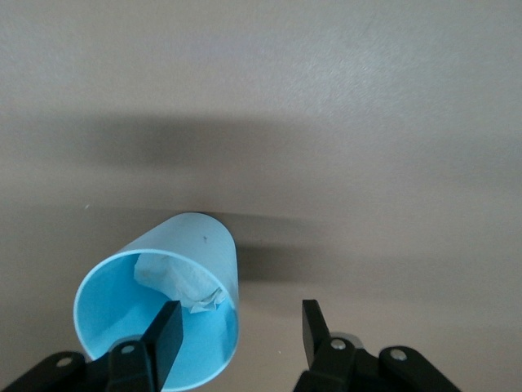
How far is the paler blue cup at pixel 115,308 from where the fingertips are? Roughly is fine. 7 centimeters
